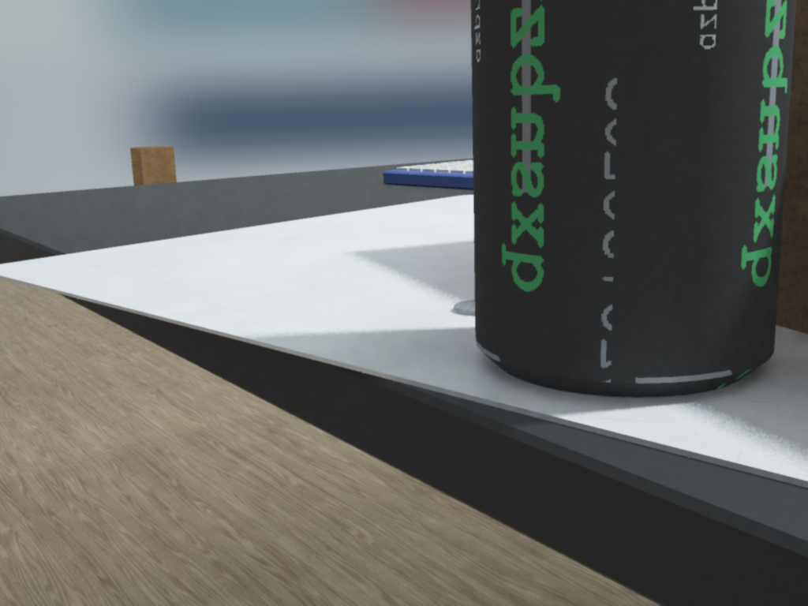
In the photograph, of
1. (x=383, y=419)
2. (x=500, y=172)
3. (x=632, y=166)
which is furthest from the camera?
(x=383, y=419)

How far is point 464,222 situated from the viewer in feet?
1.98

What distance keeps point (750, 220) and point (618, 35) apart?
0.06 m

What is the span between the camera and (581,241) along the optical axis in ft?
0.76

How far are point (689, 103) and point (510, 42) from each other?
0.160 feet

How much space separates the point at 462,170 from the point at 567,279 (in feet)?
2.03

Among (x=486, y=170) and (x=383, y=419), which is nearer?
(x=486, y=170)

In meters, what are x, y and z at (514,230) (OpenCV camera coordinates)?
(0.030, -0.020, 0.244)

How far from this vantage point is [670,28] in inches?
8.49

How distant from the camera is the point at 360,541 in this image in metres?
1.59

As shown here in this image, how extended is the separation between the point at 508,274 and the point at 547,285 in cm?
1.4

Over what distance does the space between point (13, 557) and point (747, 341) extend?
1600mm

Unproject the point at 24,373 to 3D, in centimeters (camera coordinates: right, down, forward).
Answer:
(-113.7, 21.2, 267.6)

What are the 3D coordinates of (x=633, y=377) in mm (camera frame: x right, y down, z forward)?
(60, 20, 235)

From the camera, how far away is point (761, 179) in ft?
0.76

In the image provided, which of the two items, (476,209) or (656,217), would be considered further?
(476,209)

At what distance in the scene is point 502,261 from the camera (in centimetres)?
25.1

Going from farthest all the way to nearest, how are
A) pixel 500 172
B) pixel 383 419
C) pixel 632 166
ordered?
pixel 383 419
pixel 500 172
pixel 632 166

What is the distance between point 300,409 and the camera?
31.6 cm

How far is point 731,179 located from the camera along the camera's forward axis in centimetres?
22.7

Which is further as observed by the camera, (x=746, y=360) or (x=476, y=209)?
(x=476, y=209)

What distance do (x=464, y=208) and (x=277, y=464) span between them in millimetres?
1370

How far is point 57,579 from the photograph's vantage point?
1.49m
